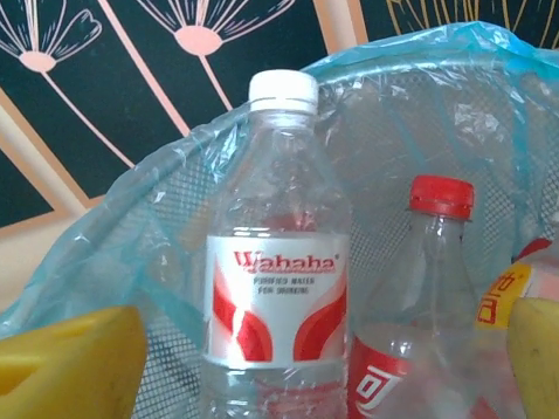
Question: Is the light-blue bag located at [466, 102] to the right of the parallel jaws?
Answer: Yep

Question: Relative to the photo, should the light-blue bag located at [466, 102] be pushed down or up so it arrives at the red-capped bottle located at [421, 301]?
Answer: Down

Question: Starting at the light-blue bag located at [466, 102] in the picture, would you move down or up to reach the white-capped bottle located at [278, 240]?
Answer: Down

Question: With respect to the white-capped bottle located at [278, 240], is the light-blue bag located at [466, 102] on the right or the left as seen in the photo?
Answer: Right

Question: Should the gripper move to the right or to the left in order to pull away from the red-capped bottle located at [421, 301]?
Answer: Left

